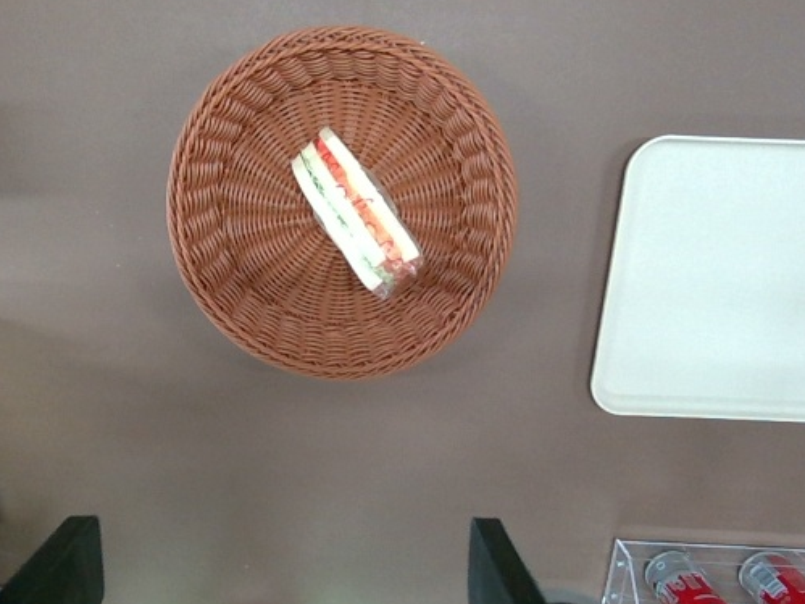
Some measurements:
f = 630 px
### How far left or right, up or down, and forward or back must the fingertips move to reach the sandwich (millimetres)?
28 mm right, 83 mm up and 332 mm forward from the fingertips.

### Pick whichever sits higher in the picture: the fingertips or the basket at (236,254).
In the picture, the basket at (236,254) appears higher than the fingertips.

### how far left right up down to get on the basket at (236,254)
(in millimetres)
Translate 78 mm left and 49 mm up.

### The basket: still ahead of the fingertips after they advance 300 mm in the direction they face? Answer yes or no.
Yes

